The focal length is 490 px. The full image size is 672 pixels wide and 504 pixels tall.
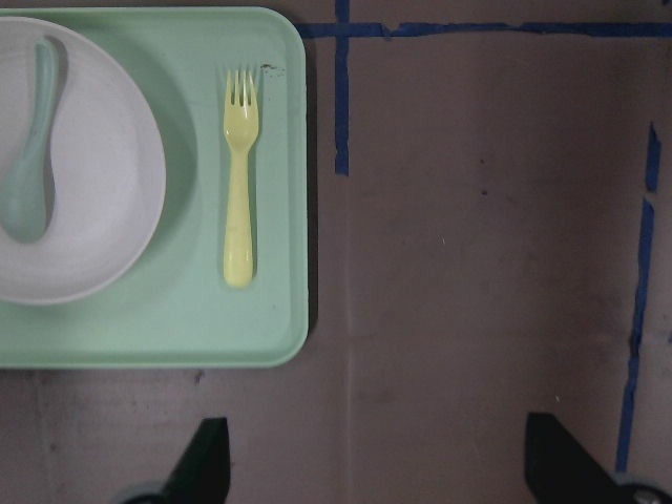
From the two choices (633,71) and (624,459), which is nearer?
(633,71)

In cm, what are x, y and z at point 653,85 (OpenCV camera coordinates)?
(23.2, -12.3, 35.5)

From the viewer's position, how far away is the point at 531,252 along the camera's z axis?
1.236 ft

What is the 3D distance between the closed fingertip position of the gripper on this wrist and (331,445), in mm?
264

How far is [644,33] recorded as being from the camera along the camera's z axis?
0.35 metres

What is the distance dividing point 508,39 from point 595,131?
94 millimetres

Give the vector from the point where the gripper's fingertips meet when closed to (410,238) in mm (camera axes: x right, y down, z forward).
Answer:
(43, -69, 213)

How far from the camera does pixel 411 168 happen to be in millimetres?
364

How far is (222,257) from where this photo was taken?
374 millimetres

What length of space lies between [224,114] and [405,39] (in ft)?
0.46

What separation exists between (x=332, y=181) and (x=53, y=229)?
212mm

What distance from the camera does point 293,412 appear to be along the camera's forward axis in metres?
0.40

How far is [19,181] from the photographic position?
0.35 meters

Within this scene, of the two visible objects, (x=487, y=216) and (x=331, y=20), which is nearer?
(x=331, y=20)

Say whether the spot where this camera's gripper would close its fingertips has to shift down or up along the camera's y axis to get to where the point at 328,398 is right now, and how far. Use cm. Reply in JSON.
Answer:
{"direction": "down", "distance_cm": 6.0}

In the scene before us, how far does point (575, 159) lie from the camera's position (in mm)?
364

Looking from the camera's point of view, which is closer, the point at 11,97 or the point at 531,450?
the point at 531,450

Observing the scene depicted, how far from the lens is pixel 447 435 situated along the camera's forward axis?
15.90 inches

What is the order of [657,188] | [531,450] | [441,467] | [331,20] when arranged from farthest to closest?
[441,467], [657,188], [331,20], [531,450]

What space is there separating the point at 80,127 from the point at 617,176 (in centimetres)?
39.9

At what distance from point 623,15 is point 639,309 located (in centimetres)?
22.2

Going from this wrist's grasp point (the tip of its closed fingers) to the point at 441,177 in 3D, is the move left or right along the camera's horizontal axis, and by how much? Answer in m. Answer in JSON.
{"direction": "right", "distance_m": 0.066}

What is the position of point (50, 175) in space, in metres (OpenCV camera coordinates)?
(-0.210, -0.057, 0.356)

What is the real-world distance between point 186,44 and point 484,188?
241 mm

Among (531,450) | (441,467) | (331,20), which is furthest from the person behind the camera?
(441,467)

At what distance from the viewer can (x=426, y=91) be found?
35.5cm

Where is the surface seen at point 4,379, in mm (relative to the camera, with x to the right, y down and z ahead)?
(-266, 101, 388)
